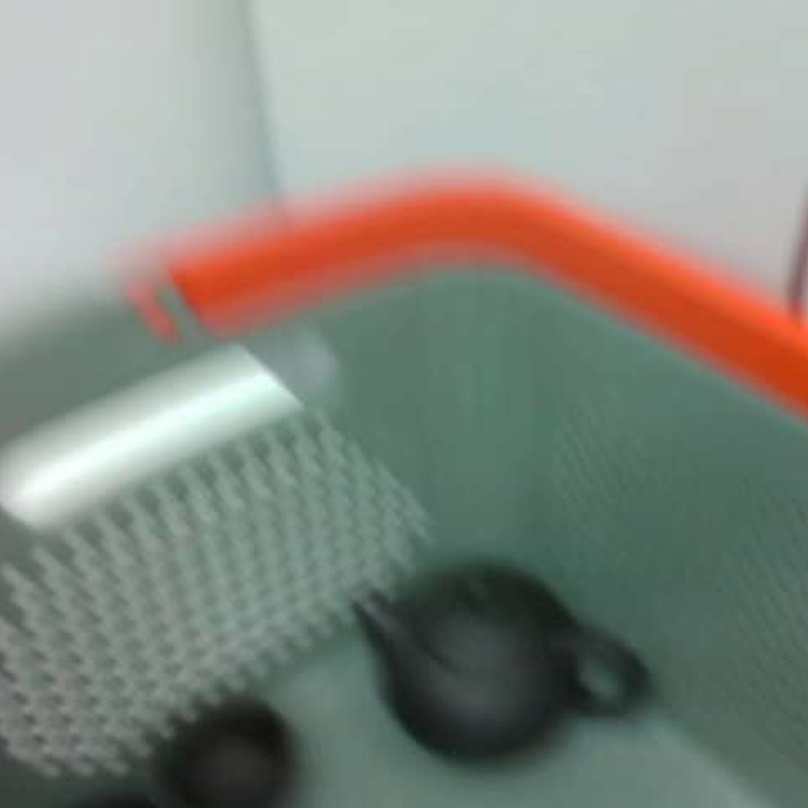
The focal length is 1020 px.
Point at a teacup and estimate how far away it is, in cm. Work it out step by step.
Position in the image: (236, 758)
Opposite edges: (157, 753), (293, 753)
Span in the image = 293 - 157 = 136 px
Real span ≈ 5.1 cm
Distance from the camera = focal length * real span / span in the image = 1020 * 5.1 / 136 = 38.2 cm
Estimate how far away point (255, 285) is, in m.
0.349
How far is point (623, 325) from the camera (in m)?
0.352
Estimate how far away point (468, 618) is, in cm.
40.7
